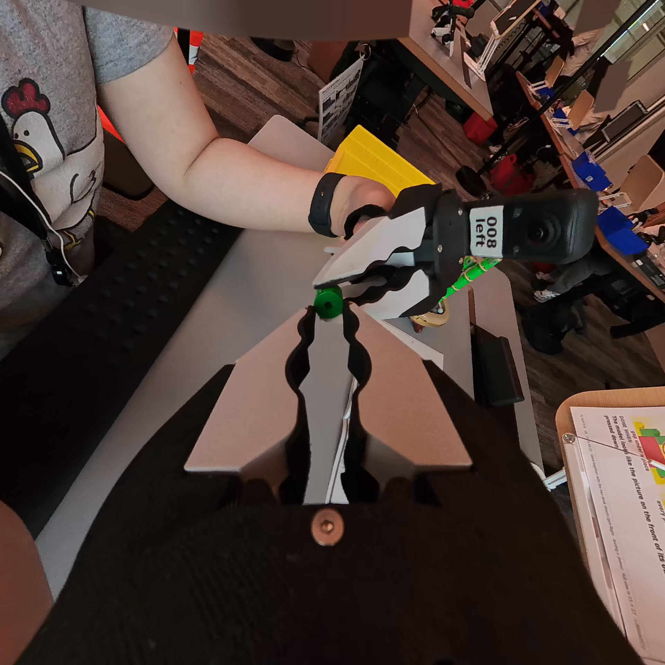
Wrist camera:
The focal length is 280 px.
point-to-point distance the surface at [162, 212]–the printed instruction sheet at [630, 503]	66 cm
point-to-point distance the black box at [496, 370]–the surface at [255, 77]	250 cm
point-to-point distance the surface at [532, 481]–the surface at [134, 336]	34 cm
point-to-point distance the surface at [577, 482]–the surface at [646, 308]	275 cm
